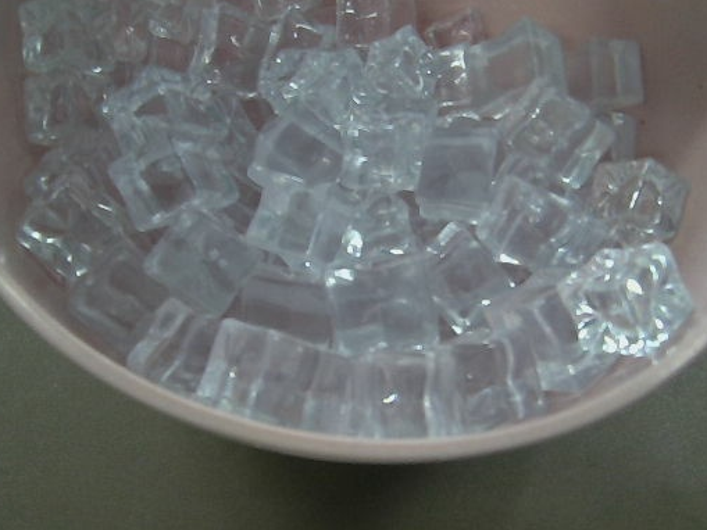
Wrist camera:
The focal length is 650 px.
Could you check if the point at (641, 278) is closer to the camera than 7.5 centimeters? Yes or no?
no
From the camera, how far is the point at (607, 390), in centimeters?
13.3
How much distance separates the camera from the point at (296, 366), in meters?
0.139
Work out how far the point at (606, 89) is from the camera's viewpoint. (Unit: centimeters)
20.7
